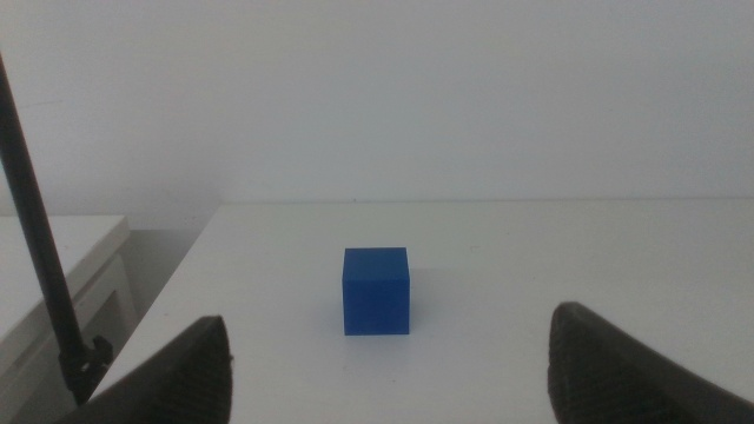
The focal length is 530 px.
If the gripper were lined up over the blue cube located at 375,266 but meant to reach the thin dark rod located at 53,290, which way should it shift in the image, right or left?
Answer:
left
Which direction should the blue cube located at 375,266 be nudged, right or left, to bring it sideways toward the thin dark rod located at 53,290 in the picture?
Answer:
left
